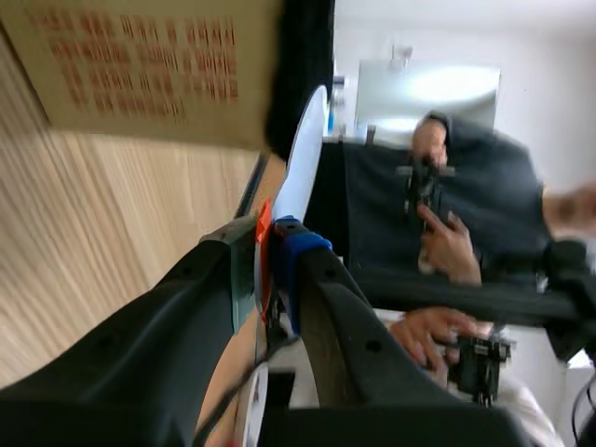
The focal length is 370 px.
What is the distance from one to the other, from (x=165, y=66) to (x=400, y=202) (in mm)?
1051

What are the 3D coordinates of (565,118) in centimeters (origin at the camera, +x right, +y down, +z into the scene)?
(168.7, -66.2, 232.3)

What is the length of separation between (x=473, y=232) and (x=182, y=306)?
101.3 cm

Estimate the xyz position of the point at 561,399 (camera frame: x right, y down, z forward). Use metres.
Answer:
(1.646, 1.142, 2.306)

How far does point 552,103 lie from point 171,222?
2.765 m

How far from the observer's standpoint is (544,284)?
830 mm

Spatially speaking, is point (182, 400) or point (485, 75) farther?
point (485, 75)

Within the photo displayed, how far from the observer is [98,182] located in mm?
190

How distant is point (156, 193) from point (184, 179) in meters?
0.046

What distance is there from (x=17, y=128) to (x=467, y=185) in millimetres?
1032

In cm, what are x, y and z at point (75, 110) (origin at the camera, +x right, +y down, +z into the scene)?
(-9.2, -4.5, 14.6)

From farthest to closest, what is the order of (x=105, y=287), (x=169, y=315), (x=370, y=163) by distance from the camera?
(x=370, y=163), (x=105, y=287), (x=169, y=315)

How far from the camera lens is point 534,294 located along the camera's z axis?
75.5cm

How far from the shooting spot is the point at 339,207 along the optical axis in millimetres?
1166

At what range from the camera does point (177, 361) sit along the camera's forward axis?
0.070 metres

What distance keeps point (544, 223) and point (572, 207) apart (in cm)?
7.5

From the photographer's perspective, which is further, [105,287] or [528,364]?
[528,364]

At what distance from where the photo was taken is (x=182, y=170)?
289 mm

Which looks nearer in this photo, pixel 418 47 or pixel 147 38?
pixel 147 38

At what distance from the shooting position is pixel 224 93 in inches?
5.16

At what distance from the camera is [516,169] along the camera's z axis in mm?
1018

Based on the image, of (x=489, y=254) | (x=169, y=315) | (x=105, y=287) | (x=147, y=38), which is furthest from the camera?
(x=489, y=254)

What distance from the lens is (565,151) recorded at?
235.1 cm
